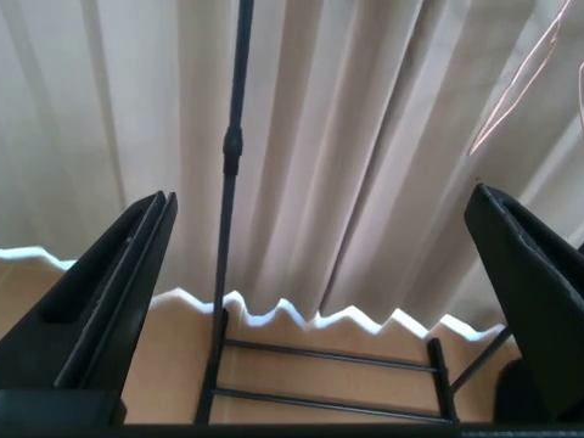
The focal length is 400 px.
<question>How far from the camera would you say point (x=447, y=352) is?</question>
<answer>1.44 meters</answer>
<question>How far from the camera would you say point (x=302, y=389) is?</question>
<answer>1.26 meters</answer>
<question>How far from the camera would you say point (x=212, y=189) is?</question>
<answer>1.09 meters</answer>
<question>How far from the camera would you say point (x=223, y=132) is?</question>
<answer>0.96 meters</answer>
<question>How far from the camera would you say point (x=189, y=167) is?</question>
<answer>1.05 meters</answer>
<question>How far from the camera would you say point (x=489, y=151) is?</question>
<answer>1.01 meters</answer>
